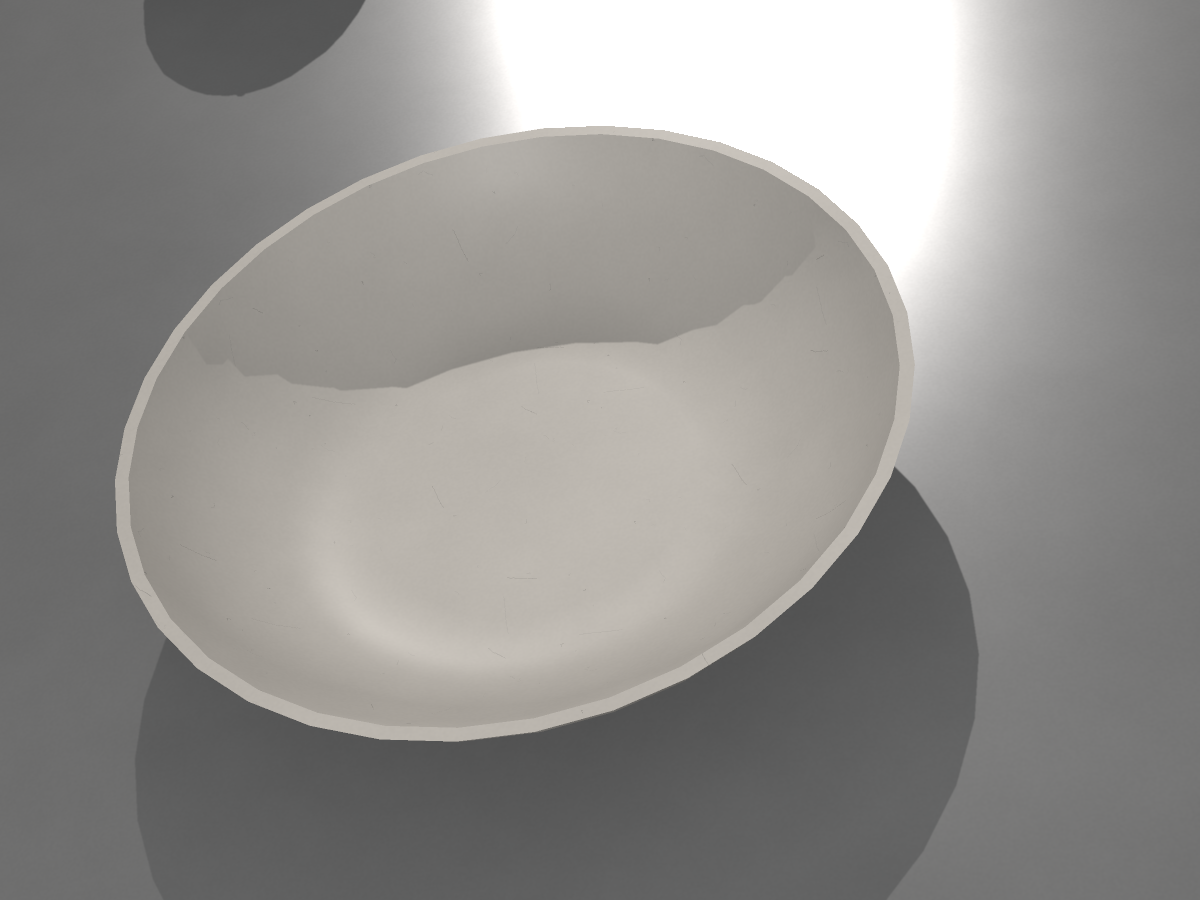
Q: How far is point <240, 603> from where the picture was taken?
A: 450 mm
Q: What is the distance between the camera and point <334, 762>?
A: 439 mm
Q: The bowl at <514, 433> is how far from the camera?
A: 483 mm
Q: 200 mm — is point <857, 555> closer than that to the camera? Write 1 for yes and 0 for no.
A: 0
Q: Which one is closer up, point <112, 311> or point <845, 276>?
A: point <845, 276>
